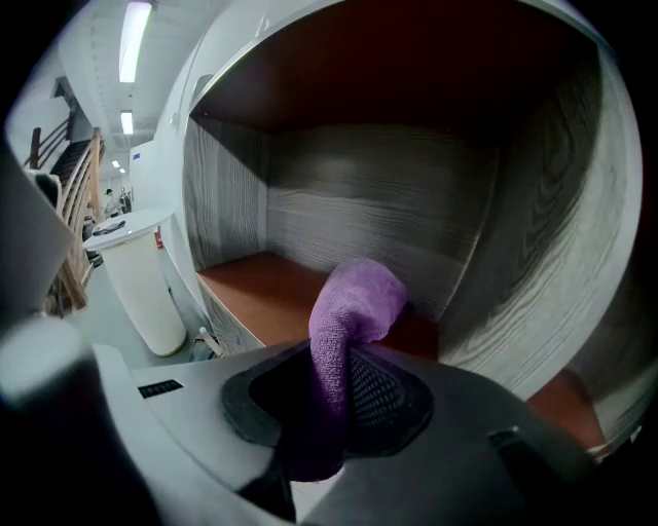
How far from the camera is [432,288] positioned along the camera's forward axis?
6.25 inches

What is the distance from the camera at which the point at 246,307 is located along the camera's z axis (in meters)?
0.142

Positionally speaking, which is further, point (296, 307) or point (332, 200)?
point (332, 200)

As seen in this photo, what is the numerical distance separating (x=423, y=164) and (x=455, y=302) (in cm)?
14.4

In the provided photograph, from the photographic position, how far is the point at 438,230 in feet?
0.458

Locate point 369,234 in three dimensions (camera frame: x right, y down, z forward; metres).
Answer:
(0.047, -0.034, 0.179)

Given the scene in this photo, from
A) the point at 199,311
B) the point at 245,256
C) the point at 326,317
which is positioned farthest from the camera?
the point at 199,311

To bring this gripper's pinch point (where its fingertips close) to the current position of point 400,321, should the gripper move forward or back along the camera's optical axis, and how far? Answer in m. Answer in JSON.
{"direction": "forward", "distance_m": 0.054}

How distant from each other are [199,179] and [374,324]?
247 millimetres

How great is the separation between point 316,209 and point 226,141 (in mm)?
154

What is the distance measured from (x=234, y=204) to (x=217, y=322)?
0.200m

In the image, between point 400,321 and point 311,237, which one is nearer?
point 400,321

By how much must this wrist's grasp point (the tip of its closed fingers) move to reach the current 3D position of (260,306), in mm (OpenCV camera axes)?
(-64, -9, 41)

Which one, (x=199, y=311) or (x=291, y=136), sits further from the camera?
(x=199, y=311)

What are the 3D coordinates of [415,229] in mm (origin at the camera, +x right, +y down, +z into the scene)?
(91, -36, 151)

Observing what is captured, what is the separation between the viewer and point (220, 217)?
0.187 metres

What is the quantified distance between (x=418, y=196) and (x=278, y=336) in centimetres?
18.8

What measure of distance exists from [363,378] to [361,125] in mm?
232

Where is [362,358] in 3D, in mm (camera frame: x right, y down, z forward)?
(19, 54, 80)

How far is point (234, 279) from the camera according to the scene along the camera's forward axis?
18.1 cm

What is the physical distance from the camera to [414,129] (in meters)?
0.117

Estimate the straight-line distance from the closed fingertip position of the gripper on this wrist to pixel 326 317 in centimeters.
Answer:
1.6

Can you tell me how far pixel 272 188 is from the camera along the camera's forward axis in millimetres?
232

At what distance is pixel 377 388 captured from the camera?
63 mm

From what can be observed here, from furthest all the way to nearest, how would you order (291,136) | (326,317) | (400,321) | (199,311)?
(199,311) → (291,136) → (400,321) → (326,317)

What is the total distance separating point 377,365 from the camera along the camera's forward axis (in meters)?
0.069

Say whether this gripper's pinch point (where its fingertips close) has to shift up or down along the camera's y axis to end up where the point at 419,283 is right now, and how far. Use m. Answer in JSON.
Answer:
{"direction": "up", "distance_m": 0.030}
